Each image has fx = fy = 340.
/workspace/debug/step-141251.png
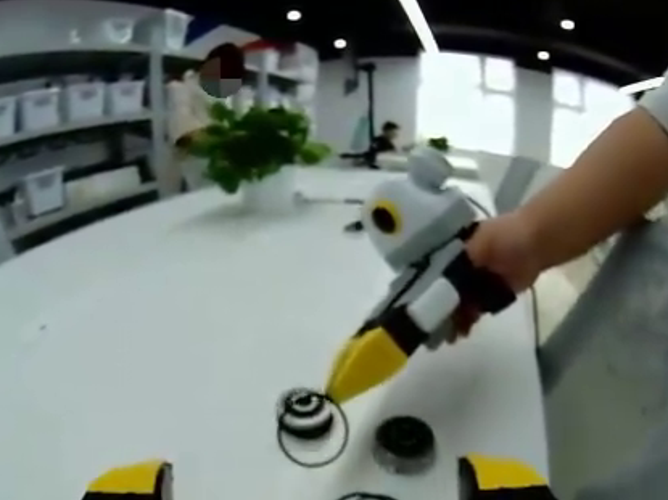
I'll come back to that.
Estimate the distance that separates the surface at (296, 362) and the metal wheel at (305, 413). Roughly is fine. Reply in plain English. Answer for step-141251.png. About 0.09 meters, straight-line.
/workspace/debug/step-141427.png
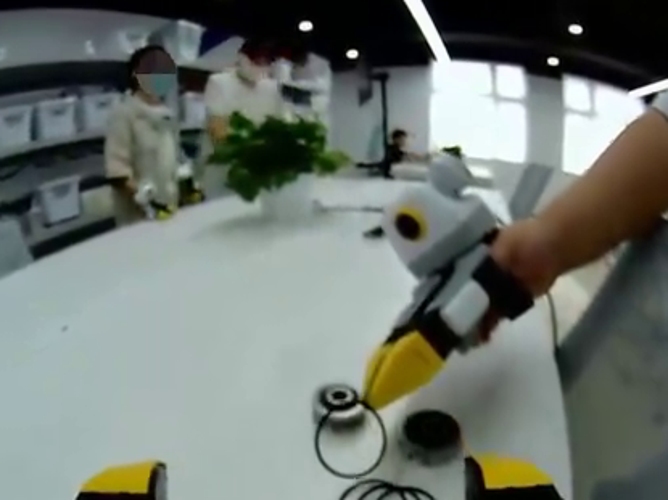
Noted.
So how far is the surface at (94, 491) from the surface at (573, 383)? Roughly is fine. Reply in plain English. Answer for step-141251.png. Approximately 0.37 meters.
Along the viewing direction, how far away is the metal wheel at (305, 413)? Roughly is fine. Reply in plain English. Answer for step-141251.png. Depth: 0.22 meters.
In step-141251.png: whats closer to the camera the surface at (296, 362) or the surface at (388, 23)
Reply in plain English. The surface at (296, 362) is closest.
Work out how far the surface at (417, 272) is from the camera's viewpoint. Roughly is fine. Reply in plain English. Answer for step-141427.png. About 0.27 meters.
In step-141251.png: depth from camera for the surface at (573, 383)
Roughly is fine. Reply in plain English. 0.26 meters, roughly.
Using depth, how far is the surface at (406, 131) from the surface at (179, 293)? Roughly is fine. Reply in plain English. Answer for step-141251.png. approx 4.70 meters
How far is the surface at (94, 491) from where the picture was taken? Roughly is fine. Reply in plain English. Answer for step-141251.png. Around 0.06 meters.
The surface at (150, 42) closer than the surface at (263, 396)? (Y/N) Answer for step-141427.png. N.
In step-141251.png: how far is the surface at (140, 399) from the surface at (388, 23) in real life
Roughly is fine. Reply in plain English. Around 5.33 meters, point to point.
